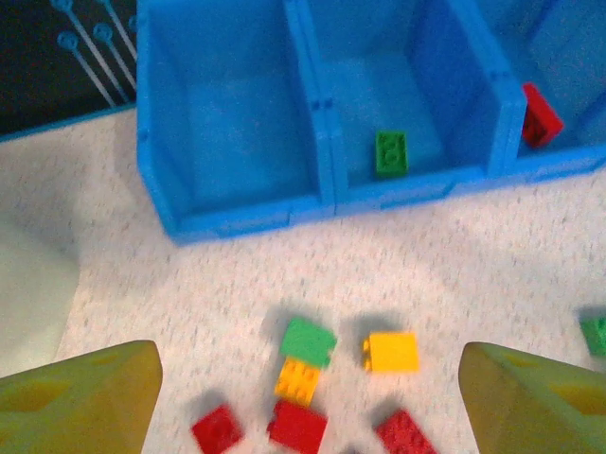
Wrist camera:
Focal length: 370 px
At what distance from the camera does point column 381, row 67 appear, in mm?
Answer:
455 mm
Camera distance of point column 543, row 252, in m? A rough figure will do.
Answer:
0.36 m
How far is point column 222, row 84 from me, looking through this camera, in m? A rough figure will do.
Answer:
0.45 m
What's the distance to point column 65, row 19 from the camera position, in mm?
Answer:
363 mm
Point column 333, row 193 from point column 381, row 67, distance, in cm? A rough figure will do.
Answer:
23 cm
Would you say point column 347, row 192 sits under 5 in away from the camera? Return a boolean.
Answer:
false
